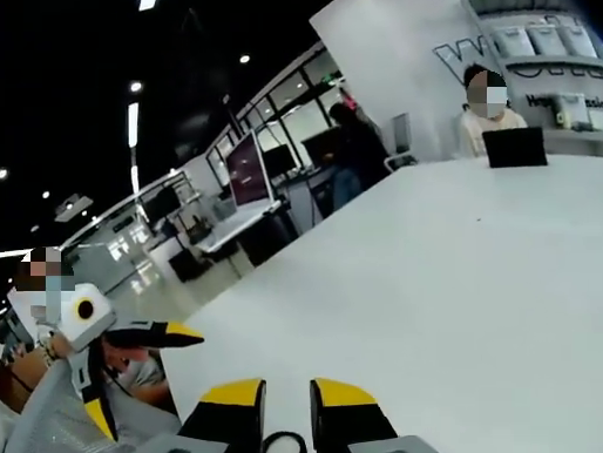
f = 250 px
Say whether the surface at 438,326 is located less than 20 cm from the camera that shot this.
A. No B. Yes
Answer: A
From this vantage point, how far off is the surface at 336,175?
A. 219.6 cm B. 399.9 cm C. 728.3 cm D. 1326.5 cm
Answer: A
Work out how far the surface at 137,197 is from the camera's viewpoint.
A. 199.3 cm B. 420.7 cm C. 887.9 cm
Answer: B
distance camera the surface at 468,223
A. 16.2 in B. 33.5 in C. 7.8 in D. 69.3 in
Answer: A
